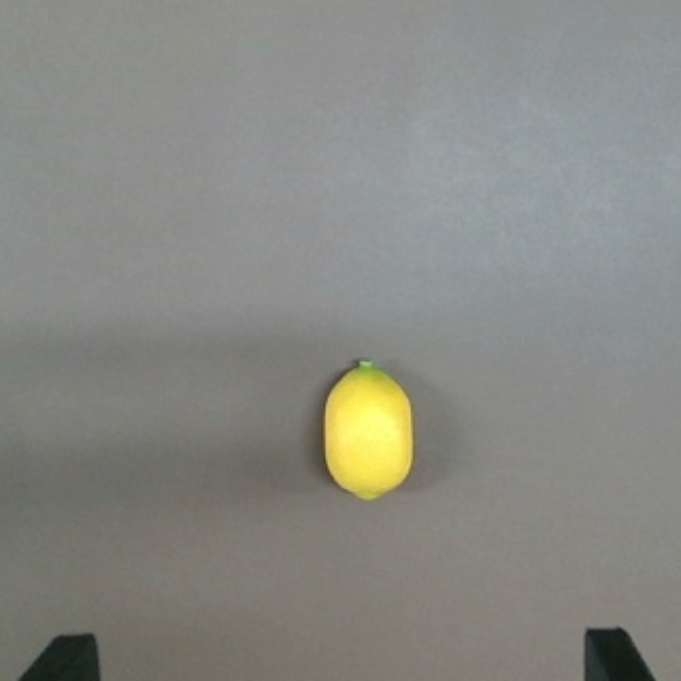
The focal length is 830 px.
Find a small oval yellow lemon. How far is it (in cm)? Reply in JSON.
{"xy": [367, 418], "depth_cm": 53.6}
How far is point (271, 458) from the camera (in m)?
0.59
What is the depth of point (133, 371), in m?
0.58
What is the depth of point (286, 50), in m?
0.56
